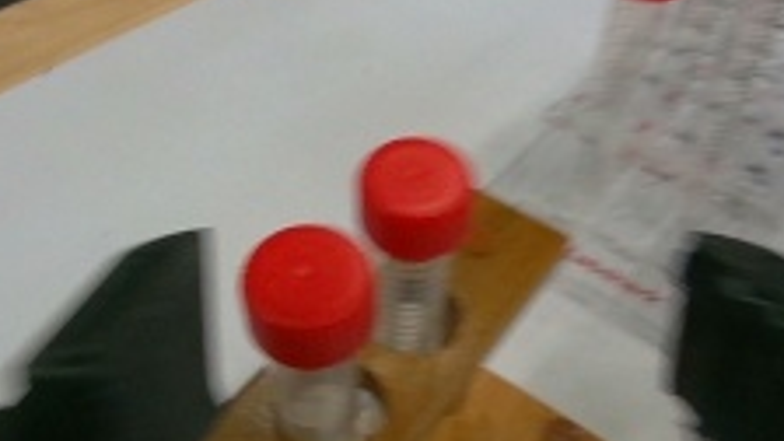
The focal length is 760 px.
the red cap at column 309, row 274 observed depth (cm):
12
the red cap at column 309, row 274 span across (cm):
2
